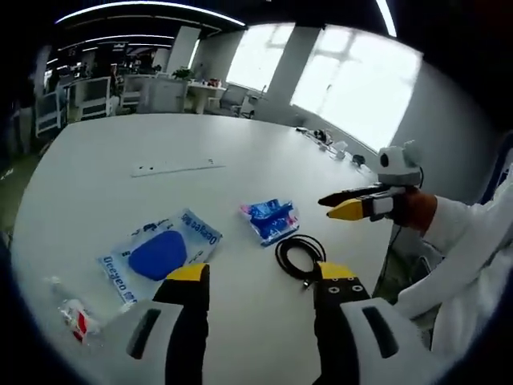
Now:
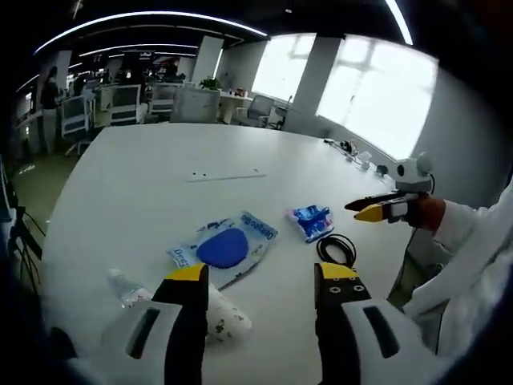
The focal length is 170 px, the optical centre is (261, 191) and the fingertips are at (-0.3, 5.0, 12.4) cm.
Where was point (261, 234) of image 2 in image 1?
[203, 238]
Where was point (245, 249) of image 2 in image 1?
[183, 257]
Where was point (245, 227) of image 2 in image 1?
[185, 229]
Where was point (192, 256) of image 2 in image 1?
[124, 264]
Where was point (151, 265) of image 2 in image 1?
[86, 273]
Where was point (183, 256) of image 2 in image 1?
[113, 265]
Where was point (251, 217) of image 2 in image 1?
[192, 217]
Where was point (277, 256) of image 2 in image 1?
[224, 263]
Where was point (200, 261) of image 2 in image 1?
[133, 270]
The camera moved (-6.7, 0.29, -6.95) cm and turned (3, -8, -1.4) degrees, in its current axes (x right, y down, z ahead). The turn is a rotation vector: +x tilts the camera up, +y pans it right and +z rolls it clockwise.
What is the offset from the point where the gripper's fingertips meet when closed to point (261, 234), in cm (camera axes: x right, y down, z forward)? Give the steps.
In image 1: (203, 238)
Lens distortion: too large to triangulate
Estimated depth ≈ 36.3 cm
Right of the camera ≈ 0.0 cm
Down from the camera ≈ 9.5 cm
From the fingertips = (right, down, depth) − fingertips = (0.0, 9.5, 36.3) − (-0.3, 5.0, 12.4) = (0.3, 4.5, 23.9) cm
If I closed now, would that point be between the fingertips? no
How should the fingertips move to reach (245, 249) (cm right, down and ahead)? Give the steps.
In image 1: (183, 257)
Lens distortion: too large to triangulate
Estimated depth ≈ 32.3 cm
Right of the camera ≈ -3.2 cm
Down from the camera ≈ 11.7 cm
From the fingertips = (right, down, depth) − fingertips = (-3.2, 11.7, 32.3) − (-0.3, 5.0, 12.4) = (-2.9, 6.7, 19.9) cm
If I closed now, would that point be between the fingertips? no
